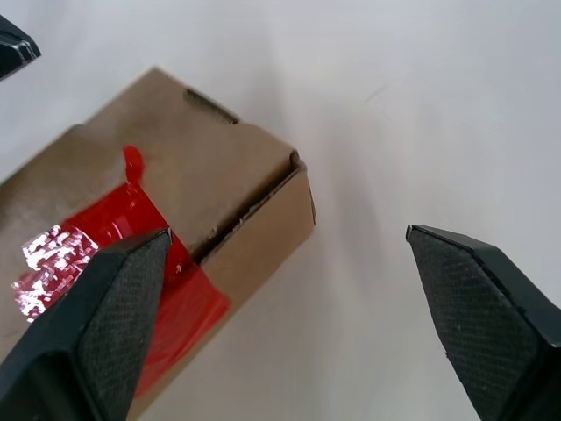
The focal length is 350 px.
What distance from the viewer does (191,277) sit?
111 mm

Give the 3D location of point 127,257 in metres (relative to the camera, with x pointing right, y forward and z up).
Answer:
(-0.031, 0.072, -0.010)

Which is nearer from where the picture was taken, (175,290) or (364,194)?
(175,290)

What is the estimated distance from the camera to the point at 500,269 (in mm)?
68

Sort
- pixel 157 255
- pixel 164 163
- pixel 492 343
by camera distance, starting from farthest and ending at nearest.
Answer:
pixel 164 163, pixel 157 255, pixel 492 343

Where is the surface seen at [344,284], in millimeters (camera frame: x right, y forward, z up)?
(30, 150, -32)

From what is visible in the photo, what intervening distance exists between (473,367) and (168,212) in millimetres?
98

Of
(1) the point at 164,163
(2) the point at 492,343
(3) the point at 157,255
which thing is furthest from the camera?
(1) the point at 164,163

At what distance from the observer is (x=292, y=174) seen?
0.13 meters

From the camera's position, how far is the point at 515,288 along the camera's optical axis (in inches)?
2.50

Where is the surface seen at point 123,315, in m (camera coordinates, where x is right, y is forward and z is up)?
(-0.031, 0.069, -0.021)

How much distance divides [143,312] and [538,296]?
81 millimetres

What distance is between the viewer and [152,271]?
86mm

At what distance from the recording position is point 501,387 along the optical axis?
6.4cm

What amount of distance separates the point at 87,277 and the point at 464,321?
0.257ft

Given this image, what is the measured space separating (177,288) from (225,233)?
24 millimetres

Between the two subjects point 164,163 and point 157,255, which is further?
point 164,163

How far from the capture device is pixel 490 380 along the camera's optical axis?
0.219 feet

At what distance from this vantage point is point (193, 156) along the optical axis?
130mm

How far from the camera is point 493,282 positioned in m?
0.07

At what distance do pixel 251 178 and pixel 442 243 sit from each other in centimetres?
6.5

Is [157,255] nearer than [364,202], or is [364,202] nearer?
[157,255]

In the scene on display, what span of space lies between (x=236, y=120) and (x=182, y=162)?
2.7 cm
